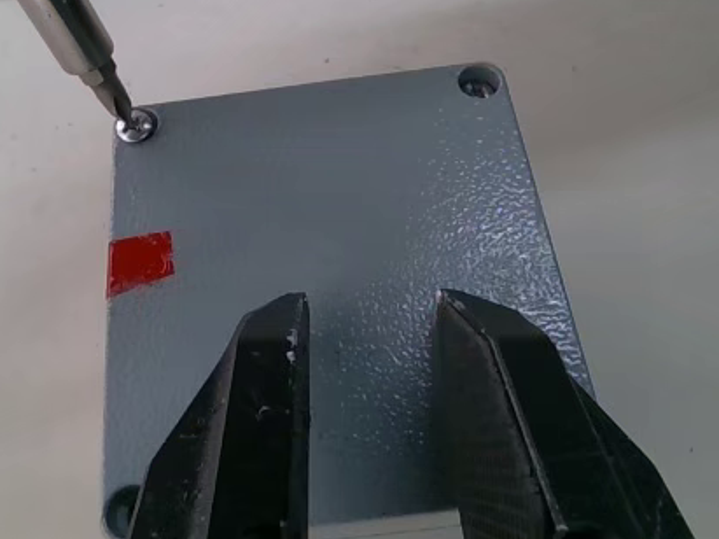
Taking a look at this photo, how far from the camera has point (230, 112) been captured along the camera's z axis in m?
0.123

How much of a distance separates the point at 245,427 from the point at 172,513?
0.40 inches

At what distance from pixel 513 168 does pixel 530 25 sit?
11.3 centimetres

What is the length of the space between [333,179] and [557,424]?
63 millimetres

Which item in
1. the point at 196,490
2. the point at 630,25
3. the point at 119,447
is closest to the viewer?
the point at 196,490

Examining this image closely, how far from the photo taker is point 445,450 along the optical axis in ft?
0.314

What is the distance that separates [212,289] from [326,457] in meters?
0.032

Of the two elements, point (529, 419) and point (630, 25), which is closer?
point (529, 419)

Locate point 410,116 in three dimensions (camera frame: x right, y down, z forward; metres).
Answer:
(0.009, -0.027, 0.124)

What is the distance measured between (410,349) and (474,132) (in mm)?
42

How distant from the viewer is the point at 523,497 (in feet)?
0.210

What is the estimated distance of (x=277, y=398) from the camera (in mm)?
68

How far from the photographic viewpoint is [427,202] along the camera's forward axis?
115mm

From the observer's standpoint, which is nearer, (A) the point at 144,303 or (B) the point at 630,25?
(A) the point at 144,303

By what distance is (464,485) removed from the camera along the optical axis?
3.33 inches

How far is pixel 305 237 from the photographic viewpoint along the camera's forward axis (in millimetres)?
112

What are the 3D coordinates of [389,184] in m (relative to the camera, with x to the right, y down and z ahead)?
(0.005, -0.014, 0.117)

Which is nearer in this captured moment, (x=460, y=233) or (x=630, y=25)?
(x=460, y=233)

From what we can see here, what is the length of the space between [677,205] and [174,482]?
0.522ft

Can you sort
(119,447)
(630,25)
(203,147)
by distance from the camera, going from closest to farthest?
(119,447) → (203,147) → (630,25)

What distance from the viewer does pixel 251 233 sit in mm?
113

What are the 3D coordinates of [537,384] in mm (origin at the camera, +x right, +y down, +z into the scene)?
(18, 12, 72)

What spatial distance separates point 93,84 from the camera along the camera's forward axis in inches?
4.54
